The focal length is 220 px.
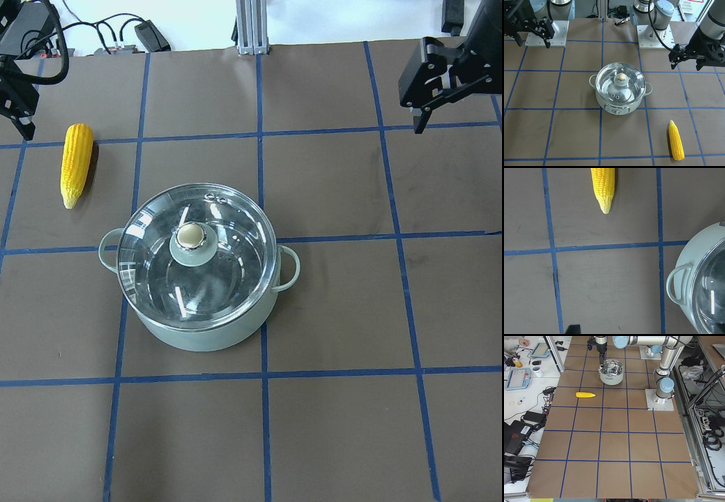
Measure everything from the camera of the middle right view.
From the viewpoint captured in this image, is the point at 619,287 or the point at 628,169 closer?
the point at 628,169

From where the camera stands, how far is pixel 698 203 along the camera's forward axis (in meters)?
0.457

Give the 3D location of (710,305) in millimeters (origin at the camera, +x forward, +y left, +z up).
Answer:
(439, -198, -112)

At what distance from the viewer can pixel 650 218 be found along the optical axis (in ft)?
1.538

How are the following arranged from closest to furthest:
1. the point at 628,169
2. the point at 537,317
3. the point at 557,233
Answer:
the point at 628,169 < the point at 557,233 < the point at 537,317

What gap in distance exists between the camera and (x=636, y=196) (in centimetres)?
46.4

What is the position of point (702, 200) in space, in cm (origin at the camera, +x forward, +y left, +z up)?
(45.5, -18.8, 10.9)

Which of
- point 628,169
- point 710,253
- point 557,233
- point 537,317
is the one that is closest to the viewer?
point 710,253

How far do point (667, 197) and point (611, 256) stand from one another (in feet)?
0.584

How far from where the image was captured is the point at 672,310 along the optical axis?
49.7cm

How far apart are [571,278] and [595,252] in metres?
0.083

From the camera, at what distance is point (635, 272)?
19.25 inches

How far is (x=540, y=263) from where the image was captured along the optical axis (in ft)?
1.639

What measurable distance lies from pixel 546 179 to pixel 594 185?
113 millimetres

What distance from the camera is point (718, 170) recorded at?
0.443 metres

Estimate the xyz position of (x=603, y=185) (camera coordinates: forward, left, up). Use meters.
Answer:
(0.424, 0.020, 0.128)

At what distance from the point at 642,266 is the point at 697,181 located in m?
0.219

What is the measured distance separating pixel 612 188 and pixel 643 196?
2.86 inches

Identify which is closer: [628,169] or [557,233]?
[628,169]

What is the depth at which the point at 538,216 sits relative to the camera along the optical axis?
19.01 inches

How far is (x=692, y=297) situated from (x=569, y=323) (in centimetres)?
30.3

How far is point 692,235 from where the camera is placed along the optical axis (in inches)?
18.41
